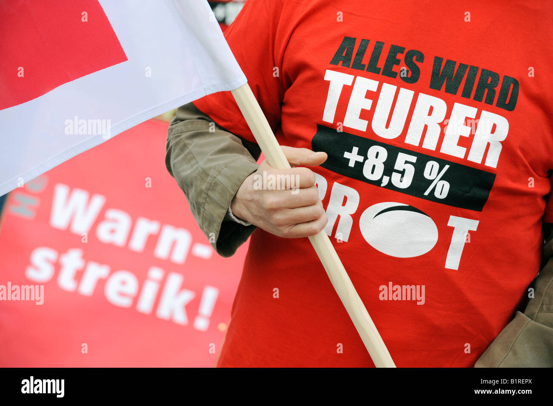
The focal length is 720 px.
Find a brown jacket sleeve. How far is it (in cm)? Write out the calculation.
Location: (210, 173)
Edge pixels: (189, 103), (232, 253)
Apparent size = √((232 − 189)² + (253 − 103)²) = 156 px
True size ≈ 22.5 cm
Distance from the camera = focal length × true size / apparent size = 720 × 22.5 / 156 = 103.8 cm
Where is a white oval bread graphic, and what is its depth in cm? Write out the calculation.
Location: (398, 229)
Edge pixels: (359, 219), (437, 239)
Apparent size = √((437 − 359)² + (239 − 219)²) = 81 px
True size ≈ 11.1 cm
Distance from the camera = focal length × true size / apparent size = 720 × 11.1 / 81 = 98.7 cm
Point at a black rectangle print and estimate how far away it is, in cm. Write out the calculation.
Location: (422, 174)
Edge pixels: (311, 142), (488, 194)
Apparent size = √((488 − 311)² + (194 − 142)²) = 184 px
True size ≈ 25.2 cm
Distance from the camera = focal length × true size / apparent size = 720 × 25.2 / 184 = 98.6 cm
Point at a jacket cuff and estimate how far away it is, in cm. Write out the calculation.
Location: (220, 206)
Edge pixels: (220, 254), (234, 160)
Apparent size = √((234 − 220)² + (254 − 160)²) = 95 px
True size ≈ 13.6 cm
Distance from the camera = focal length × true size / apparent size = 720 × 13.6 / 95 = 103.1 cm
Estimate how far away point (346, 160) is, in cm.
99.5
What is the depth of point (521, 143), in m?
0.972
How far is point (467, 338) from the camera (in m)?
1.037
